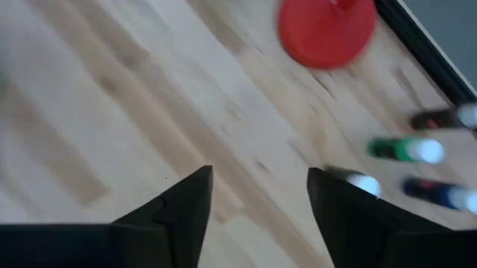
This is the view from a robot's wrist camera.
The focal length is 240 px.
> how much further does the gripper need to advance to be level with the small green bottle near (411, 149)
17.4 centimeters more.
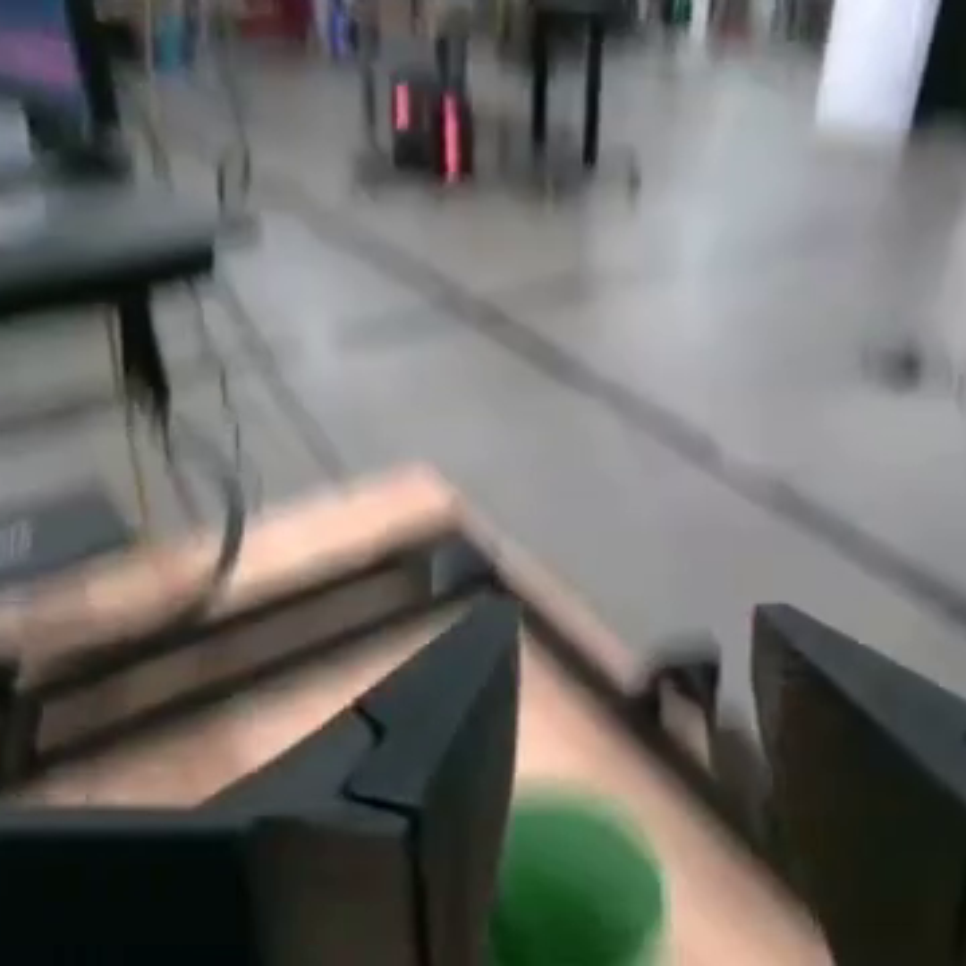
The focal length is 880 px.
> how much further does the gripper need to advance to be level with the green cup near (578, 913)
13.7 centimeters more.
